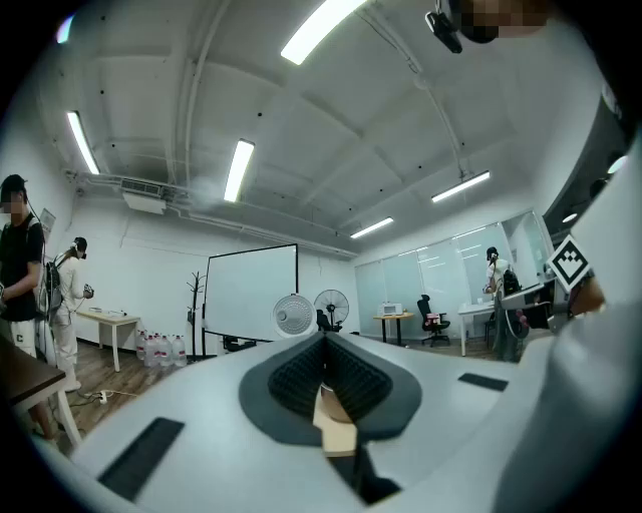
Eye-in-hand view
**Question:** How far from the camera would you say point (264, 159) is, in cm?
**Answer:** 251.2 cm.

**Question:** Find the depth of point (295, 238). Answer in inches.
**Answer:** 147.8 in.

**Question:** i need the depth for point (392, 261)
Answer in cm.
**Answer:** 424.6 cm.

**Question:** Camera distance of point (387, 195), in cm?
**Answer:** 341.7 cm.

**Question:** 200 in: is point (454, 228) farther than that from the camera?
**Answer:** No.

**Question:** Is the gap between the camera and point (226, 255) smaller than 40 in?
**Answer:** No.

